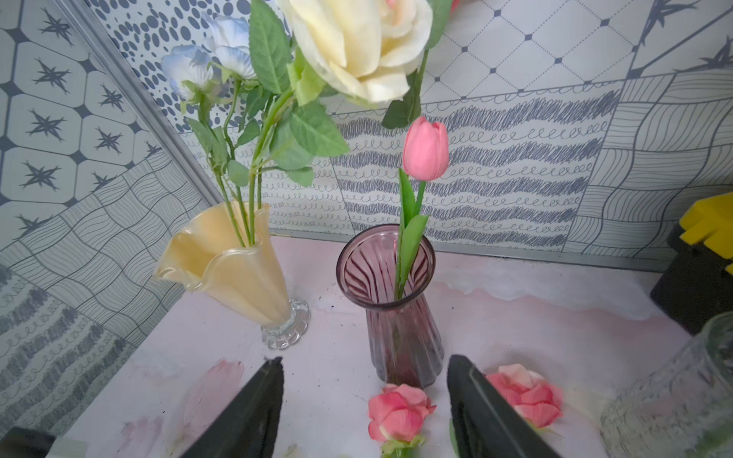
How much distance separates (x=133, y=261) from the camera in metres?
0.552

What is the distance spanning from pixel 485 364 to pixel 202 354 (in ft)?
1.603

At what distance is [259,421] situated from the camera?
0.253 ft

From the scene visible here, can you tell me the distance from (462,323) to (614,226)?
281 mm

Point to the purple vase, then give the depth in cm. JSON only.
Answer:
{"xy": [400, 328], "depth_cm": 27.0}

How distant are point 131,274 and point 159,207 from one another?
0.148m

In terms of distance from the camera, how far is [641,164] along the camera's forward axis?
33.9cm

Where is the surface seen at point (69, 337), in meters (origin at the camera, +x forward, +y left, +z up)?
(0.466, 0.535, -0.194)

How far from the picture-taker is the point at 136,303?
0.562 meters

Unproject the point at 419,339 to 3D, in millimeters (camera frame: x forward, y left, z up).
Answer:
(295, -65, -123)

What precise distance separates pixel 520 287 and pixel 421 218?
30.6 cm

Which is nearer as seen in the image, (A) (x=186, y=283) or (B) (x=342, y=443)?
(A) (x=186, y=283)

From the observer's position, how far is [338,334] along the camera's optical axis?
443 mm

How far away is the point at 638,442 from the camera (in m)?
0.237

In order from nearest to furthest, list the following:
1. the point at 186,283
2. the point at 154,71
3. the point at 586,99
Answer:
1. the point at 186,283
2. the point at 586,99
3. the point at 154,71

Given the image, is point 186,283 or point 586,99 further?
point 586,99

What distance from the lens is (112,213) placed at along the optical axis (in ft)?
1.689

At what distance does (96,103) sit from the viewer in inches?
19.12
